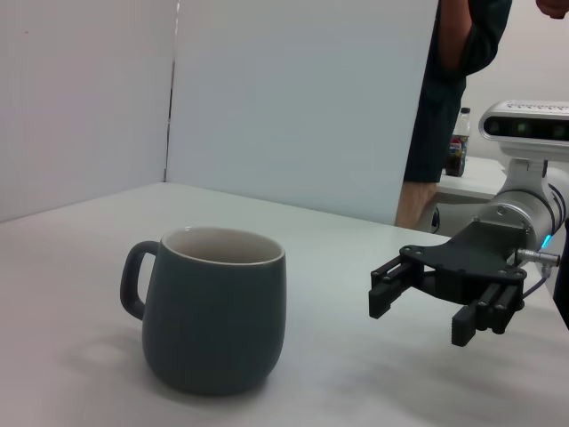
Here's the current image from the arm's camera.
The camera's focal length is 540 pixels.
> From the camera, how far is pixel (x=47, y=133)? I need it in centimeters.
The depth is 66.1cm.
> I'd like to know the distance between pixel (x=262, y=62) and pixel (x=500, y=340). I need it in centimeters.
Just about 57.3cm.
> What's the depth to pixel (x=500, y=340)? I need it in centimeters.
It's 48.6cm away.
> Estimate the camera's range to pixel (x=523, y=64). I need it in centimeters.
Approximately 209.3cm.
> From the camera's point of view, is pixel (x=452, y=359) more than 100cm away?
no
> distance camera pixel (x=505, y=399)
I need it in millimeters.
Pixel (x=505, y=399) sits about 388mm away.
